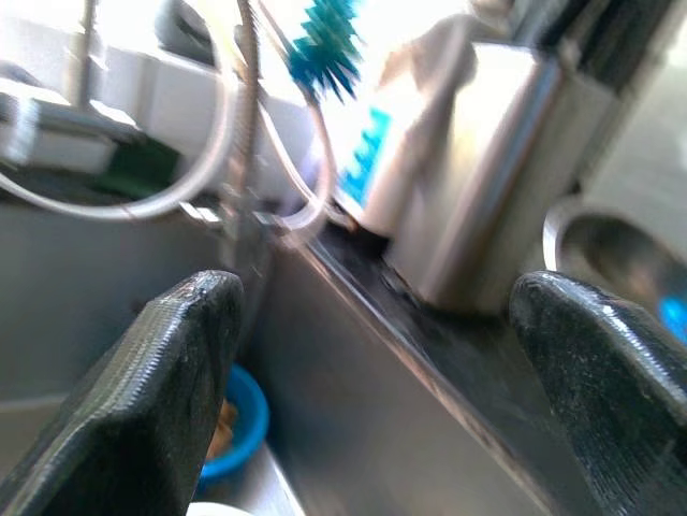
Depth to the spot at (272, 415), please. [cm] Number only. 46.8
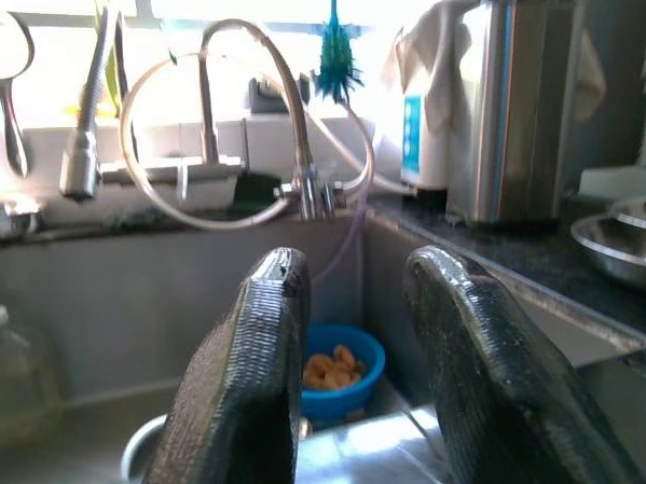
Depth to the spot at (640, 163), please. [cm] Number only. 62.8
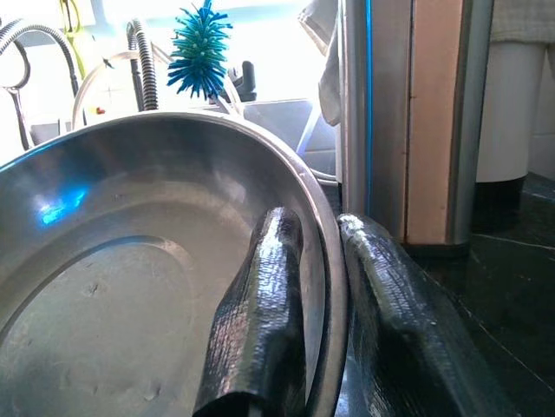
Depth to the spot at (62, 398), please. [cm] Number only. 12.2
